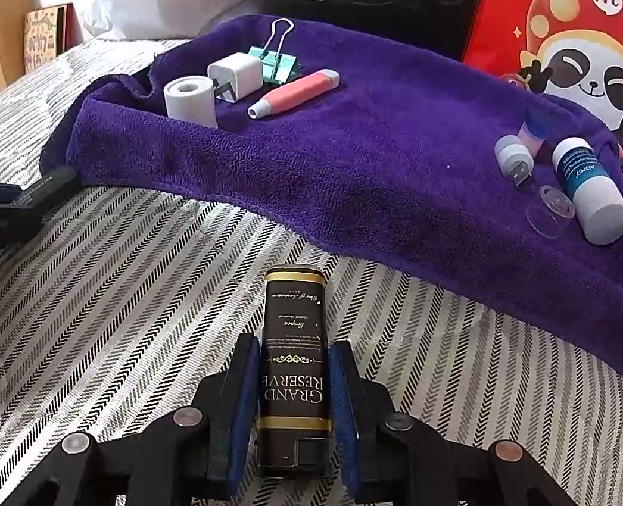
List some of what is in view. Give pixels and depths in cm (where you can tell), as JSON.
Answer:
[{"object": "small USB adapter", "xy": [516, 156], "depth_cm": 19.5}, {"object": "clear cap", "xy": [551, 209]}, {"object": "towel", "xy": [375, 168]}]

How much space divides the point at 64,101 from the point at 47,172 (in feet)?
0.403

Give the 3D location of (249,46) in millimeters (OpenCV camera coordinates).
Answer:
(-50, -175, 272)

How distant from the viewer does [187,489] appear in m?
0.059

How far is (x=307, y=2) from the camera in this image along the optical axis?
302mm

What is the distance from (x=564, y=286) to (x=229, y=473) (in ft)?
0.443

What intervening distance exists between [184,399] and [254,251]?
0.069 meters

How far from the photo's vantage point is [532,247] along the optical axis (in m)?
0.121

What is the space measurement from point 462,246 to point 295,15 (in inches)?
12.26

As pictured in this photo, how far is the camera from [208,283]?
5.58 inches

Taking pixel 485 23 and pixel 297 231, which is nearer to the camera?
pixel 297 231

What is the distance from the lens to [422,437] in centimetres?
7.1

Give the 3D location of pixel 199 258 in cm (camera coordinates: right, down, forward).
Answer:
(-4.7, 0.2, 14.9)

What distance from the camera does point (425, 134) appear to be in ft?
0.743

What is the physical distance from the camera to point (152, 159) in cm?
16.3

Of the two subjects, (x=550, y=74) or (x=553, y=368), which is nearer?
(x=553, y=368)

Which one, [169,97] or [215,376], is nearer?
[215,376]

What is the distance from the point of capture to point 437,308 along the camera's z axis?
0.145m
